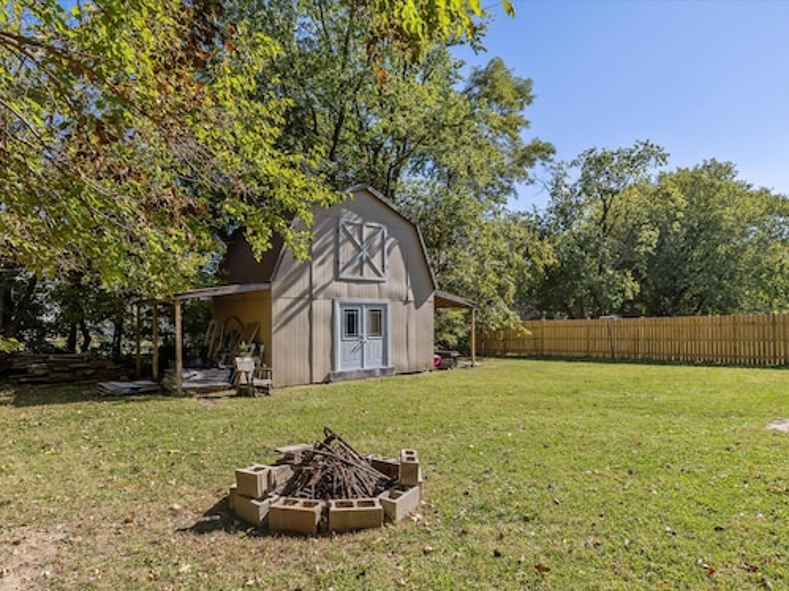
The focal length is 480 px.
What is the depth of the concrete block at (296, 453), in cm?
456.2
